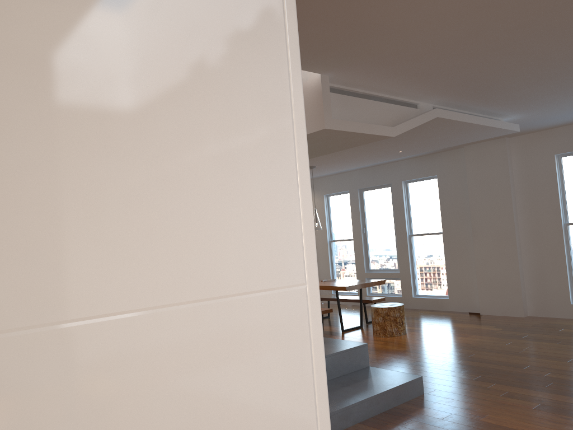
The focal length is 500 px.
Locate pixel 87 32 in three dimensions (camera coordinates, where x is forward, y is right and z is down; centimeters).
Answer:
(66, -27, -24)

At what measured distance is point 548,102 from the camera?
5.51 metres

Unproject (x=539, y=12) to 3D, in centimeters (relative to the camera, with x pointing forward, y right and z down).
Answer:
(310, 158, -127)

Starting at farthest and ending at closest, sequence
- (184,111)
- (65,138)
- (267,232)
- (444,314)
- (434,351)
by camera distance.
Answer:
(444,314) > (434,351) > (267,232) > (184,111) > (65,138)

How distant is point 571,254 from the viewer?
277 inches

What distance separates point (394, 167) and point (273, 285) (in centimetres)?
872

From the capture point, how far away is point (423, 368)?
16.7 ft

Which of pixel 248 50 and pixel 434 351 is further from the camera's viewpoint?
pixel 434 351

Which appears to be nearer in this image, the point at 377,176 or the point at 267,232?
the point at 267,232

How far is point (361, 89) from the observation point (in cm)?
446

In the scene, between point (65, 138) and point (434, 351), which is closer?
point (65, 138)

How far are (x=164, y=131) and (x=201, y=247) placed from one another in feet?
0.59

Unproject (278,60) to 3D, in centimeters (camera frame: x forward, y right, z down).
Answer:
(88, -1, -27)

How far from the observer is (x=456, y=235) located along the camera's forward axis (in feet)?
27.3

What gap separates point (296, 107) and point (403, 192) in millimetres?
8493

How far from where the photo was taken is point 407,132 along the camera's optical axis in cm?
567

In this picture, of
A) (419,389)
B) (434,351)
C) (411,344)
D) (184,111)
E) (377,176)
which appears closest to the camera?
(184,111)

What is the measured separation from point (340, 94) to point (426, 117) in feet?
3.54

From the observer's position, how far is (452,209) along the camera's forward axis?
8.35 m

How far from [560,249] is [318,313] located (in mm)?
7292

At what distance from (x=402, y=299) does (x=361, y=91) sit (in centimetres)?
563

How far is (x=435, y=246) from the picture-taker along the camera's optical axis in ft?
28.6

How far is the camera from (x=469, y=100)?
5.14 meters
